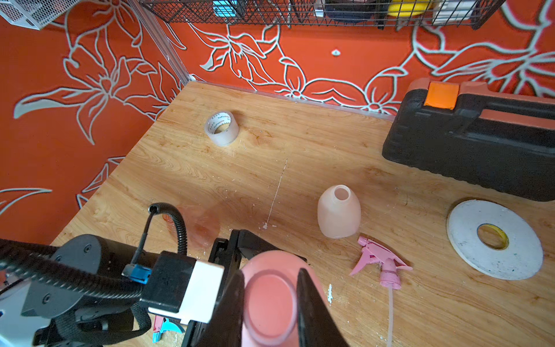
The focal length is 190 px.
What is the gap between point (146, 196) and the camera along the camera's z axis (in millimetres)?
562

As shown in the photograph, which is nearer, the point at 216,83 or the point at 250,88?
the point at 250,88

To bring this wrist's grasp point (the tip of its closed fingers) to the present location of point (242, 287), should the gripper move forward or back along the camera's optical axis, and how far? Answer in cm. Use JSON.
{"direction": "back", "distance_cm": 1.7}

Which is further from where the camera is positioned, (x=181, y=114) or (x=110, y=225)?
(x=181, y=114)

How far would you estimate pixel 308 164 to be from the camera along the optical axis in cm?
49.5

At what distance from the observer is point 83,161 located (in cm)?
62.0

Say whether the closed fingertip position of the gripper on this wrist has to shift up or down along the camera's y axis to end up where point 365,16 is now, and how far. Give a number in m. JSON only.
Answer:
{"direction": "up", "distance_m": 0.249}

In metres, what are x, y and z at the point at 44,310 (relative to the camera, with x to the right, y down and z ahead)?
(-0.191, 0.111, 0.163)

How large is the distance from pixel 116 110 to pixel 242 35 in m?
0.488

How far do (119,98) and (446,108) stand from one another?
0.868 meters

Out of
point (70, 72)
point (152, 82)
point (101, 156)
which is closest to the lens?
point (70, 72)

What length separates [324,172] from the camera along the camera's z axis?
474 millimetres

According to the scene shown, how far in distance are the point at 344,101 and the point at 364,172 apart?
222 millimetres

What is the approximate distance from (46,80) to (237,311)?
30.30 inches

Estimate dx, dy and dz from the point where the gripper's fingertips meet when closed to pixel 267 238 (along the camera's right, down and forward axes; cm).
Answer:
(-1.0, 9.2, 33.3)

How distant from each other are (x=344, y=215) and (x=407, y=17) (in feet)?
0.877

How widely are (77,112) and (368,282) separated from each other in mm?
859

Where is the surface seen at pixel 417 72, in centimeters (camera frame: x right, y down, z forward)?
(31.9, -19.6, 42.2)

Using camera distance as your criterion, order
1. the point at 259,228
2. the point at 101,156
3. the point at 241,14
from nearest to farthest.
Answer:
the point at 241,14, the point at 259,228, the point at 101,156

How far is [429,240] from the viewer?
36.1 cm

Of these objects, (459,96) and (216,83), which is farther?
(216,83)

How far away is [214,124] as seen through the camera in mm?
606

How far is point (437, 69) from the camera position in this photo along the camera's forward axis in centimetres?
40.0

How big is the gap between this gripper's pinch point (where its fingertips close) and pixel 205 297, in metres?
0.110

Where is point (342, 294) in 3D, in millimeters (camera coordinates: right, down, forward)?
(129, 212, 351)

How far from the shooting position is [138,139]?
750mm

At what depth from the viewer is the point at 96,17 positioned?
1.820ft
